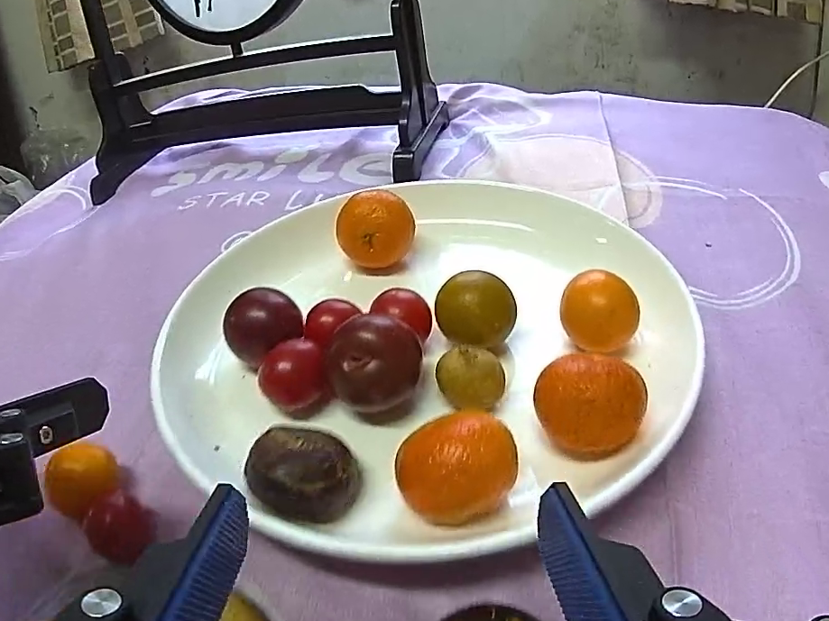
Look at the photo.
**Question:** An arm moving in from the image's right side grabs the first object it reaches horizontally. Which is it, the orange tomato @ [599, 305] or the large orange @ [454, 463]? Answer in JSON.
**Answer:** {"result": "the orange tomato"}

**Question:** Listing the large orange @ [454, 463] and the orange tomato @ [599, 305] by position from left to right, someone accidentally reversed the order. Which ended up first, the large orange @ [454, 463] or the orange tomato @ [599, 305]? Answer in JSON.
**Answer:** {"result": "the orange tomato"}

